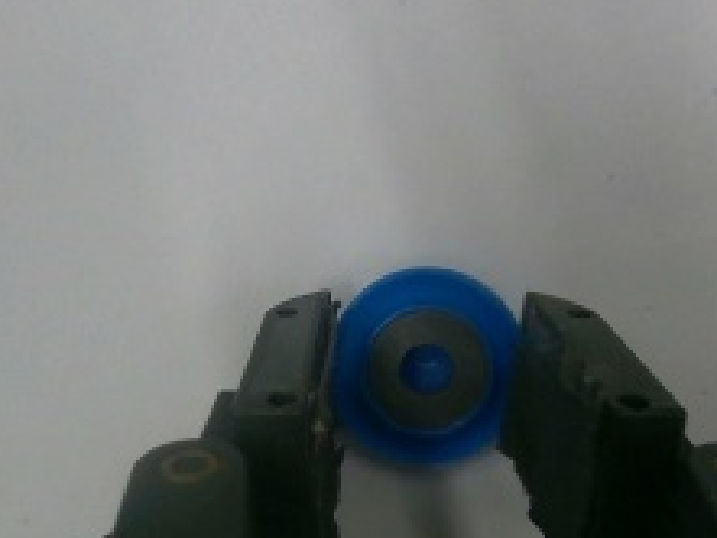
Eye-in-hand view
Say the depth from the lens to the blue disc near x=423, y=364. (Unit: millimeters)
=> 86
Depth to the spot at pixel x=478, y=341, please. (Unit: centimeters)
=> 8.5
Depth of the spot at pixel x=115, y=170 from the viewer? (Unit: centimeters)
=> 11.8
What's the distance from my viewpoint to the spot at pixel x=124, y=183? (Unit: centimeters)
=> 11.8
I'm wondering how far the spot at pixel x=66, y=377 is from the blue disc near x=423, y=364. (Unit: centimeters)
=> 6.1
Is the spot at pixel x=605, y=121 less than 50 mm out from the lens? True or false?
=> false
